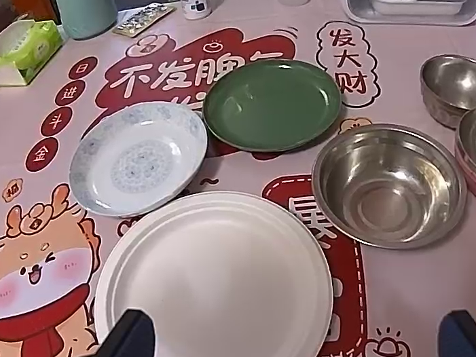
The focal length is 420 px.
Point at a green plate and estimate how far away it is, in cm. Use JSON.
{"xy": [270, 104], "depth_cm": 53.4}
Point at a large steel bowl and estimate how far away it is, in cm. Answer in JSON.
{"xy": [390, 184], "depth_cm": 45.2}
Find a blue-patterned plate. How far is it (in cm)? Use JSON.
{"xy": [138, 157], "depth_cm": 49.0}
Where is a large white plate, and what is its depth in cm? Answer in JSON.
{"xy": [217, 297], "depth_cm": 38.4}
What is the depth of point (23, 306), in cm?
38.1
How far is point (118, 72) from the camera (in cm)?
61.3
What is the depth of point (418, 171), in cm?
43.7
